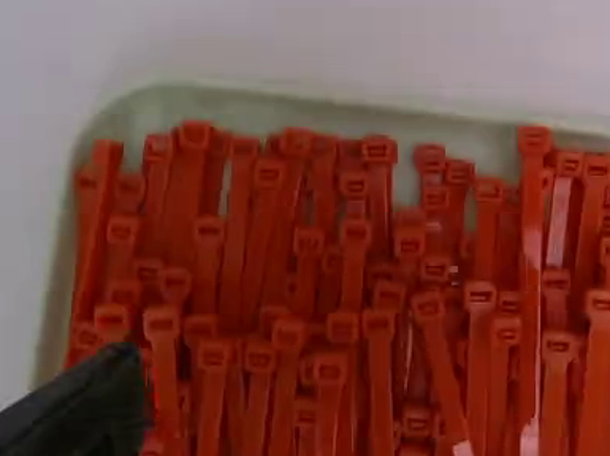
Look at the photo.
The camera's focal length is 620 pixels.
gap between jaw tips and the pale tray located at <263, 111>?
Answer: ~0.12 metres
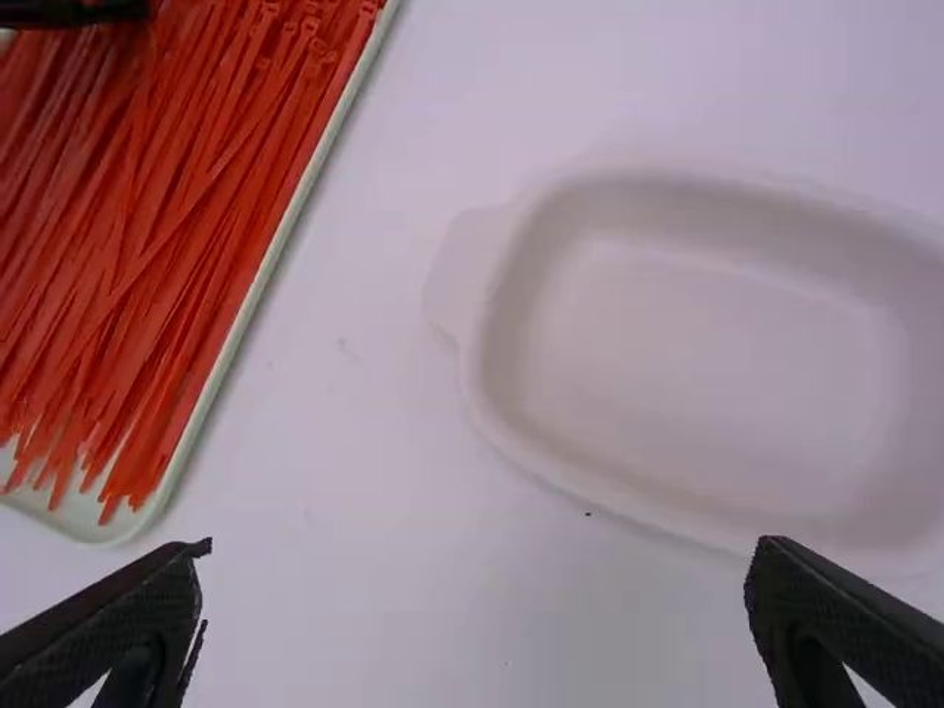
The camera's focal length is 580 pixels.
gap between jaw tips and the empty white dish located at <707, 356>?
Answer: ~0.19 metres
